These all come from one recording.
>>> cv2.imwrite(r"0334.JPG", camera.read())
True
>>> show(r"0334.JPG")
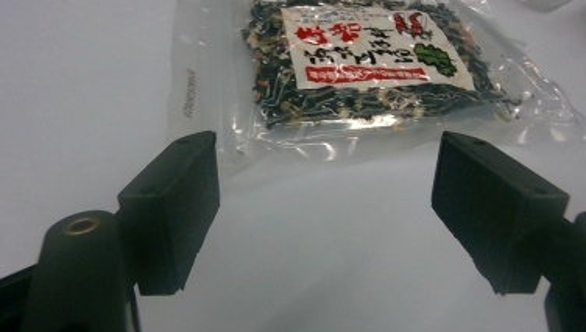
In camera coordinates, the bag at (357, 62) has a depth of 21.8 centimeters.
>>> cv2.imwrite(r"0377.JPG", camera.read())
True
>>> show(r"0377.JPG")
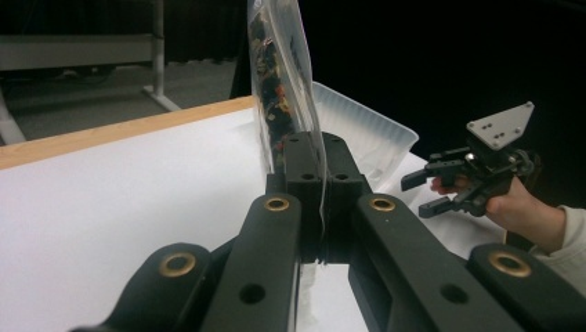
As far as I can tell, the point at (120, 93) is 181.6 centimeters from the camera.
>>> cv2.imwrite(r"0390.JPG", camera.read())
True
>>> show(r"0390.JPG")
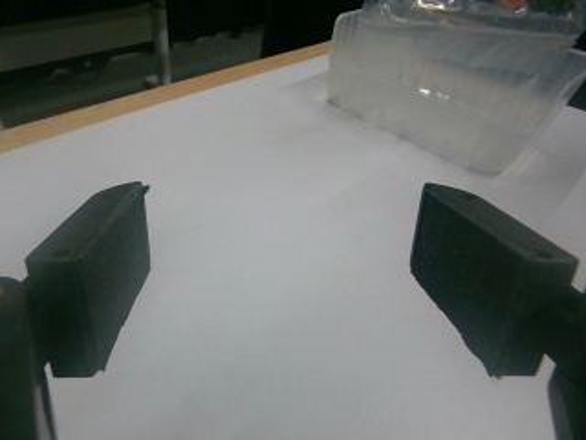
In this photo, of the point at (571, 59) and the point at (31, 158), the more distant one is the point at (571, 59).
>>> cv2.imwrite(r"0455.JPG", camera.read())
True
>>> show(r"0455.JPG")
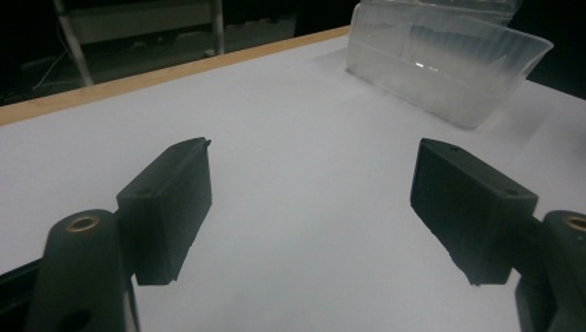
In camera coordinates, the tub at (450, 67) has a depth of 46.4 centimeters.
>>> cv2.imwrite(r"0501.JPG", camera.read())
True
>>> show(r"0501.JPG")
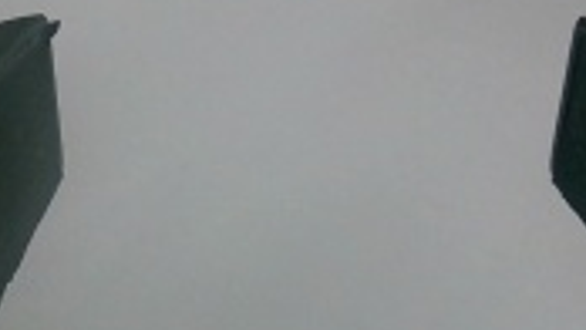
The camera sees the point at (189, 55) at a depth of 28.5 centimeters.
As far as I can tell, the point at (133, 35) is 28.8 centimeters from the camera.
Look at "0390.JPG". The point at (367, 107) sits 44.7 centimeters from the camera.
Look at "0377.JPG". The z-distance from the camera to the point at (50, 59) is 140.0 centimeters.
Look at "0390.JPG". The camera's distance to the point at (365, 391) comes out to 21.6 centimeters.
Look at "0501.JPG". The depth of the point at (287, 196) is 24.7 centimeters.
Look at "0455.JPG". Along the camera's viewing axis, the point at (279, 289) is 20.2 centimeters out.
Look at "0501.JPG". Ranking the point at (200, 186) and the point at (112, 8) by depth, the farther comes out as the point at (112, 8).
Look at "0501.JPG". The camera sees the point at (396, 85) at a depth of 29.3 centimeters.
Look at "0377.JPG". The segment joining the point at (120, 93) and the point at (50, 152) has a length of 165.2 centimeters.
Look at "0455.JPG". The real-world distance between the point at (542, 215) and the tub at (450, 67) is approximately 27.2 centimeters.
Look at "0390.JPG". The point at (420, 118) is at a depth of 41.3 centimeters.
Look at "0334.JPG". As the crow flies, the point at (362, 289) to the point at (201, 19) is 23.1 centimeters.
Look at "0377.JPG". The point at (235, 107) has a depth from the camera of 64.3 centimeters.
